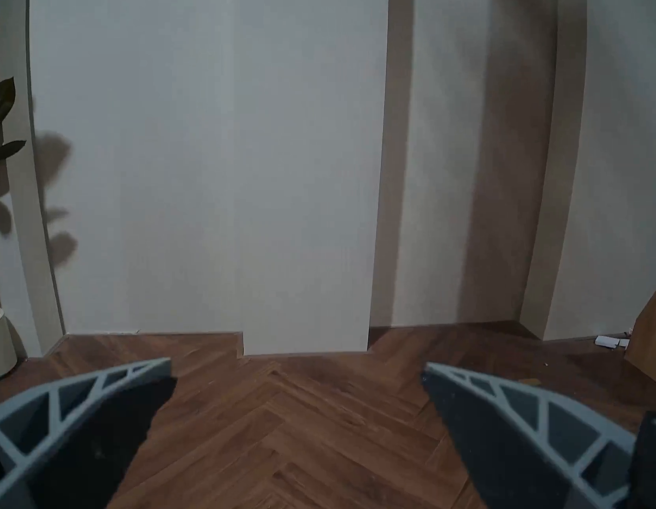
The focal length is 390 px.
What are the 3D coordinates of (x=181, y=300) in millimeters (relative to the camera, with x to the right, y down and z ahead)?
(-609, 194, 1553)

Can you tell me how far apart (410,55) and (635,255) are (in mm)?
1312

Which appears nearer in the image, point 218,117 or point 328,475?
point 328,475

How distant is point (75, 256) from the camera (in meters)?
1.44

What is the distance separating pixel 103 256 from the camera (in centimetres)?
145.2

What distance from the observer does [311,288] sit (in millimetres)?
1421

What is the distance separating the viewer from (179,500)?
81.5 centimetres

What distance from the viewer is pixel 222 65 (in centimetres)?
132.5

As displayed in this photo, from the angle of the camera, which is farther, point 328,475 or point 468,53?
point 468,53

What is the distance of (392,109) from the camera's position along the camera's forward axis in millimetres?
1477

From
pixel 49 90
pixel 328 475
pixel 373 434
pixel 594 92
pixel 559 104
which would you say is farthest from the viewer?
pixel 559 104

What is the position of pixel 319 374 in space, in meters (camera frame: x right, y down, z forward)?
(-0.027, 0.429, 1.353)

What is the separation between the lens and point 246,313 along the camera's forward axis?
141.0 cm

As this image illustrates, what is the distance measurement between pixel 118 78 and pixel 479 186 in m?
1.48

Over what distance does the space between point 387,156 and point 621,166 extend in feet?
3.18

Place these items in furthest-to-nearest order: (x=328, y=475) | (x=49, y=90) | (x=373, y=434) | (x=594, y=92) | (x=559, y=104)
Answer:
(x=559, y=104), (x=594, y=92), (x=49, y=90), (x=373, y=434), (x=328, y=475)

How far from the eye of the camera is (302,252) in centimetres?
137.6

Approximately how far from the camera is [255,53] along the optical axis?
1.17m

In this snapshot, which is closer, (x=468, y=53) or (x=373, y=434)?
(x=373, y=434)

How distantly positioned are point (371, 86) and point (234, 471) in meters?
1.21

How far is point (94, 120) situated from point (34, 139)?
258 mm

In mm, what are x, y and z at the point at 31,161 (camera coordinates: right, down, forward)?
(-1111, -354, 1277)

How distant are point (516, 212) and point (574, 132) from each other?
1.306 ft
